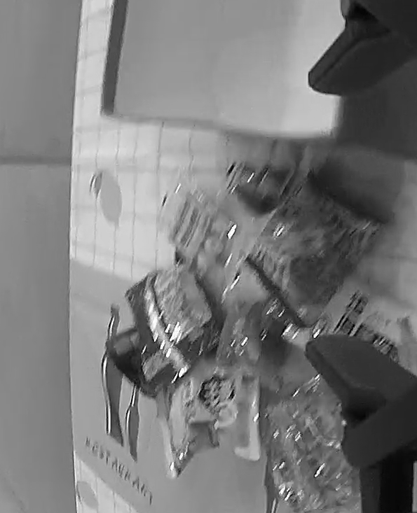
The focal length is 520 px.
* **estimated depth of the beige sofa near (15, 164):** 34 inches
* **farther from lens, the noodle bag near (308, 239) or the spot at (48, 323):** The spot at (48, 323)
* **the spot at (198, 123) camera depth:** 11 inches
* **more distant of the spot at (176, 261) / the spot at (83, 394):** The spot at (83, 394)
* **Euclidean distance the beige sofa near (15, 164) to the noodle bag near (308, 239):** 27 inches
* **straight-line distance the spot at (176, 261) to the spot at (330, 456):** 9 inches
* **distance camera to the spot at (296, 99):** 15 inches
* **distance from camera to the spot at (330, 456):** 13 inches
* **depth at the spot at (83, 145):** 25 inches
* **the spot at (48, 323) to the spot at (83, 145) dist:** 11 inches
